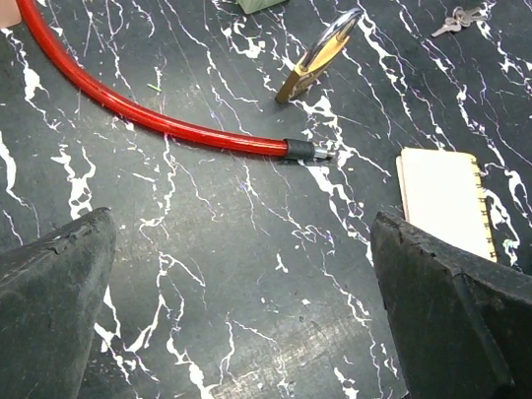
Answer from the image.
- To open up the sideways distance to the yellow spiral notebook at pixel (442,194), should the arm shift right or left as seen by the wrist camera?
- left
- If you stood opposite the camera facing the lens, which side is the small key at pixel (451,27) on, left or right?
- left
